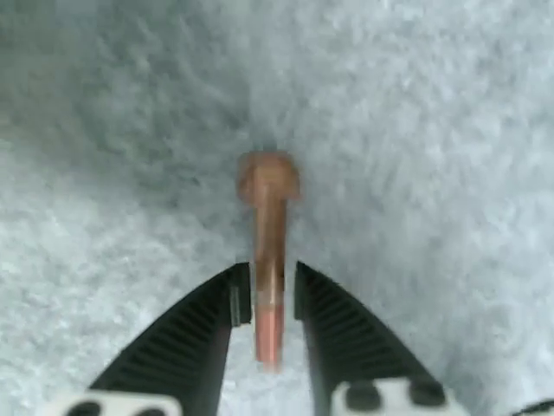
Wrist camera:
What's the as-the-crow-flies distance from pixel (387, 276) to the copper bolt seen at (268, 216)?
6 cm
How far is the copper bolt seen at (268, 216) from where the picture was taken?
11 cm
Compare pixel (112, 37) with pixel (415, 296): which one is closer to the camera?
pixel (112, 37)
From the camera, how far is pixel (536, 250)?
15 cm
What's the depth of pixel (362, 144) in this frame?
12 cm
